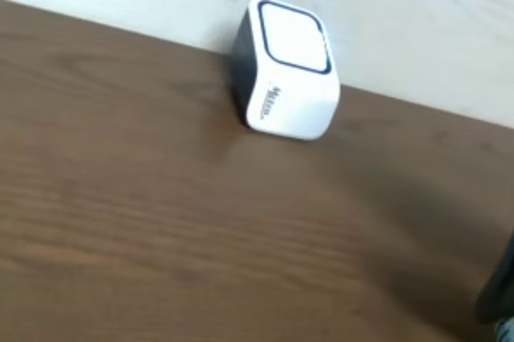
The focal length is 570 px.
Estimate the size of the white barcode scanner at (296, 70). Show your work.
Physical span ≈ 11.1 cm
Edge pixels: (232, 58), (338, 79)
Span in pixels = sqrt((338 - 232)^2 + (79 - 58)^2) = 108 px
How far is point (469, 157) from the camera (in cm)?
69.0
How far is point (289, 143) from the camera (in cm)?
54.4
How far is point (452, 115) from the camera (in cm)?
78.5
